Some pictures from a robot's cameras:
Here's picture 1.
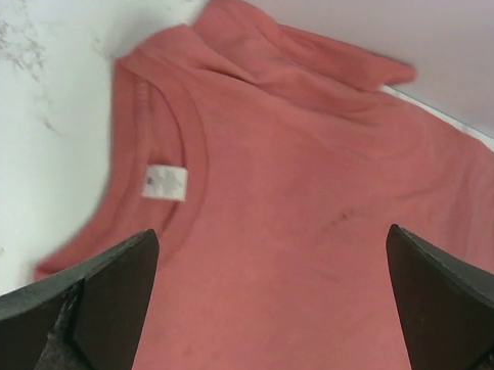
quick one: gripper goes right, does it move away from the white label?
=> Yes.
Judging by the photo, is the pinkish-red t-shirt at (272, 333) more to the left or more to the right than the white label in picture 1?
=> Right.
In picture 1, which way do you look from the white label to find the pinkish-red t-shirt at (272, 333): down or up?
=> Down.
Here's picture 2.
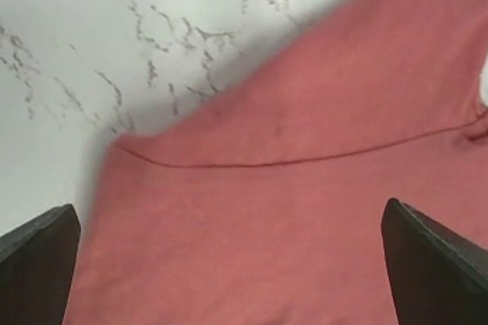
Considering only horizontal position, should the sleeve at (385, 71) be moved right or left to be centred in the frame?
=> Left.
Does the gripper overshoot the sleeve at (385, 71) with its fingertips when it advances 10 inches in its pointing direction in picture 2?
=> Yes.
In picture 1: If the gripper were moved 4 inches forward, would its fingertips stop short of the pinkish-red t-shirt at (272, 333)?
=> No.
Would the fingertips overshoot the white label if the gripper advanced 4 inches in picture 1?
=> No.
